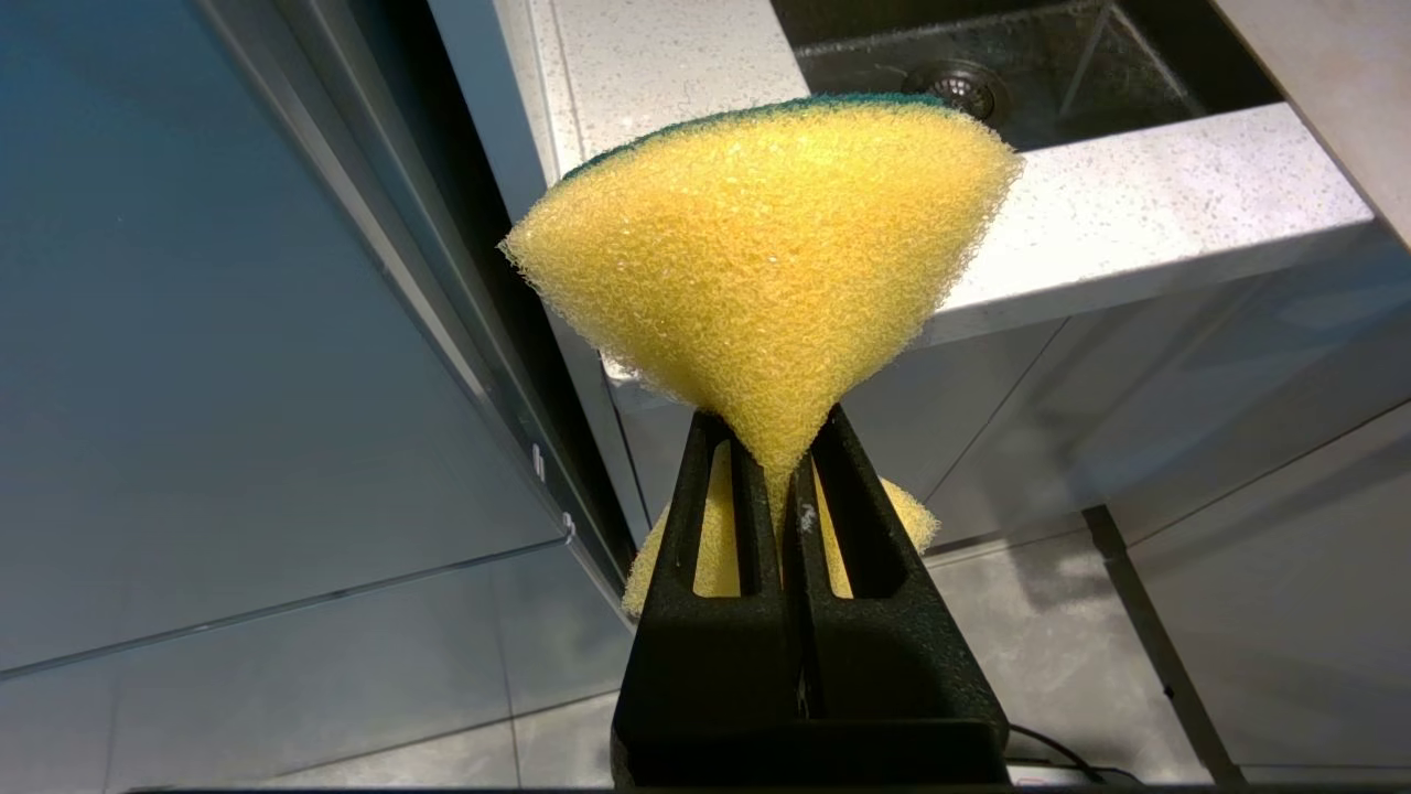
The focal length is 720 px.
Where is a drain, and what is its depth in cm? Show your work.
Position in the image: (962, 84)
Edge pixels: (915, 68), (1009, 105)
Size in the image = √((1009 − 915)² + (105 − 68)²) = 101 px
Real size ≈ 11.4 cm
Distance from the camera = focal length × real size / size in the image = 720 × 11.4 / 101 = 81.3 cm
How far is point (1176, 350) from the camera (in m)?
0.546
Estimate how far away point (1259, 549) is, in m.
0.792
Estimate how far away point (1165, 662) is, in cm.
102.0
